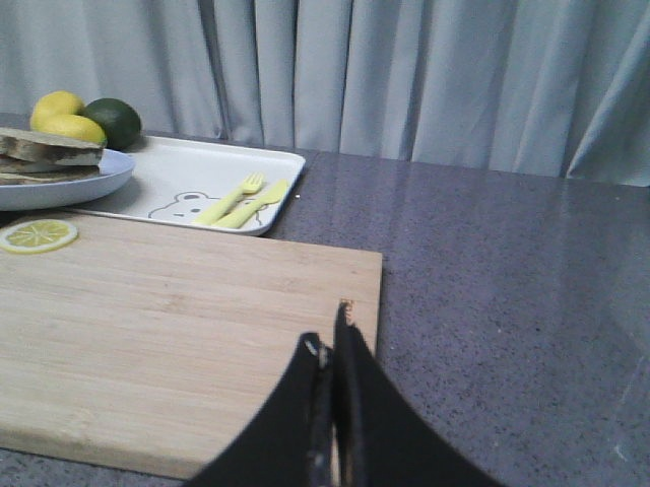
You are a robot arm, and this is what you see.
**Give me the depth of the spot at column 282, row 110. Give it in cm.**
About 76.3cm

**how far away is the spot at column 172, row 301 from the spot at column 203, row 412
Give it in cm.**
About 10.8cm

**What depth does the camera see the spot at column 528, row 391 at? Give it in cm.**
About 32.1cm

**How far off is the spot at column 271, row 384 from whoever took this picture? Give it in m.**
About 0.286m

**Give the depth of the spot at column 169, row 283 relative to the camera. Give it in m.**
About 0.375m

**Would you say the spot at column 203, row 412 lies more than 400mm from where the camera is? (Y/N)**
N

